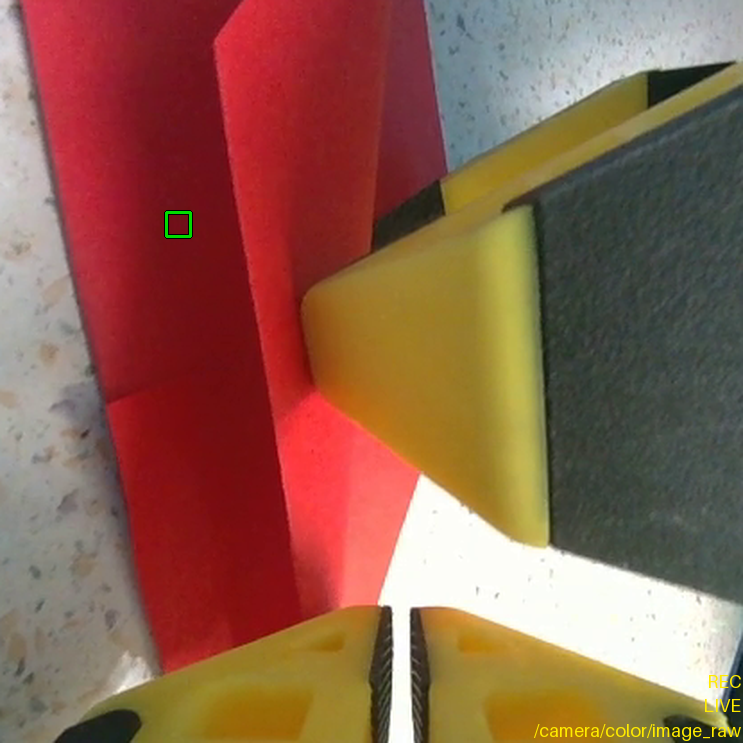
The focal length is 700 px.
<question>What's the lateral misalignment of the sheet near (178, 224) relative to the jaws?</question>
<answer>Around 3.0 cm to the left.</answer>
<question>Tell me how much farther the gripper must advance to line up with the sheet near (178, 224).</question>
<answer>The sheet near (178, 224): 2.4 cm.</answer>
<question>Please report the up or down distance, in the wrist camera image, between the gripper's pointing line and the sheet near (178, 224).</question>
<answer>I'd say 5.0 cm up.</answer>
